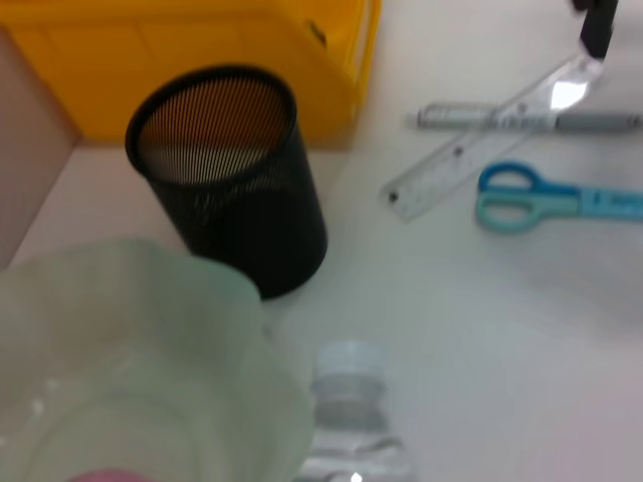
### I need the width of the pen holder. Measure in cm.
7.5 centimetres.

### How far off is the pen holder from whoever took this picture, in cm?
26.4 centimetres.

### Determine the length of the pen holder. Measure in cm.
12.7 centimetres.

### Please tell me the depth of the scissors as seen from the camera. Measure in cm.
34.5 centimetres.

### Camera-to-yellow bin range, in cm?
35.8 centimetres.

